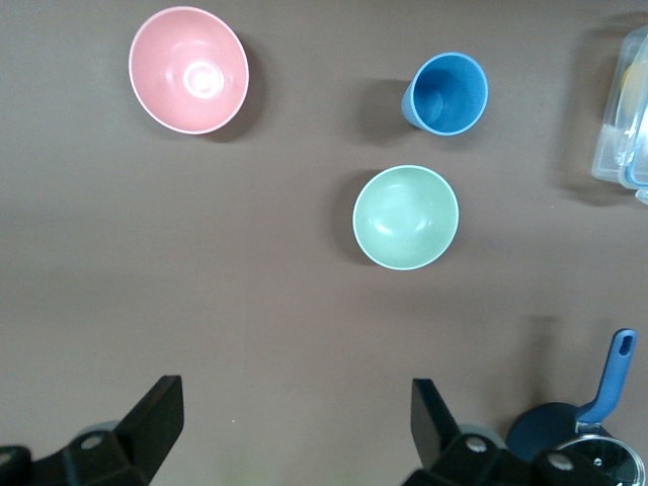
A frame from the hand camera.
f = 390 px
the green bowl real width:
13.3 cm
